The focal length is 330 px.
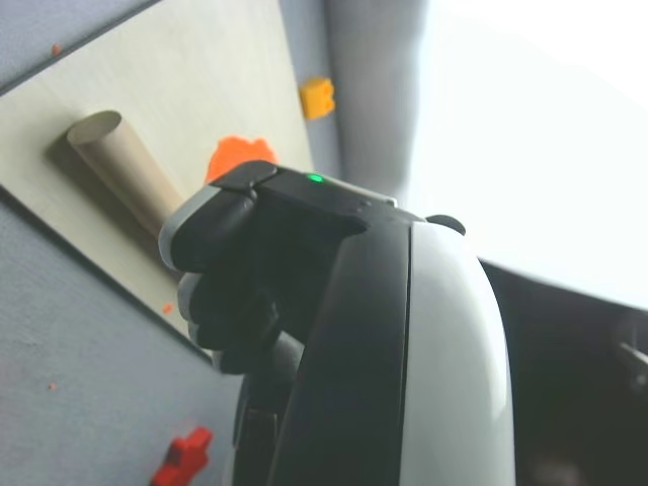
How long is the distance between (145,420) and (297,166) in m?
0.265

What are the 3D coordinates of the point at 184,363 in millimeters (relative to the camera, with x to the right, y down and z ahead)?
(-143, 94, 281)

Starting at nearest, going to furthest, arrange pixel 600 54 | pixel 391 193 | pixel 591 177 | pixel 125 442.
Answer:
pixel 125 442
pixel 600 54
pixel 591 177
pixel 391 193

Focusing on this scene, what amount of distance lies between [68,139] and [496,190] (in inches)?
17.01

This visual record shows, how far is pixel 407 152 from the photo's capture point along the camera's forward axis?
16.76 inches

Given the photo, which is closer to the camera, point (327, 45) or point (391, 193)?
point (327, 45)

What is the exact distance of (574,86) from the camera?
0.310 meters

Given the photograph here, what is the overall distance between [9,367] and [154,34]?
0.189 m

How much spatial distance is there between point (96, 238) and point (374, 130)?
328mm

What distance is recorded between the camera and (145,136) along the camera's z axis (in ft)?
0.602

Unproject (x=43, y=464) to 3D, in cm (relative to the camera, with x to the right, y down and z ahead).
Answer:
(-18.7, 12.7, 18.8)

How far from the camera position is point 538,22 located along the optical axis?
0.922 ft

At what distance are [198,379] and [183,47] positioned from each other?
271 mm

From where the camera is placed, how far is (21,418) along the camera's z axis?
17.1 cm

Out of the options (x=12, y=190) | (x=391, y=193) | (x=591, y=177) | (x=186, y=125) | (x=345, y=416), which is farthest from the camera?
(x=391, y=193)

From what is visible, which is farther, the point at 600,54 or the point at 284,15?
the point at 600,54

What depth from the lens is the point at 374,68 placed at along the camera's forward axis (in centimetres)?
35.1

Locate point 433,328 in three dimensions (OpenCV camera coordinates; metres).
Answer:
(0.016, 0.014, 0.062)

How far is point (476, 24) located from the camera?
29.4 cm

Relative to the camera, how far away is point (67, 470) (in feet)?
0.672

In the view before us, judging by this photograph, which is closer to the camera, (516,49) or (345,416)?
(345,416)

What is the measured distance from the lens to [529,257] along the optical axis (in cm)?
50.6

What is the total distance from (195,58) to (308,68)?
14.5cm
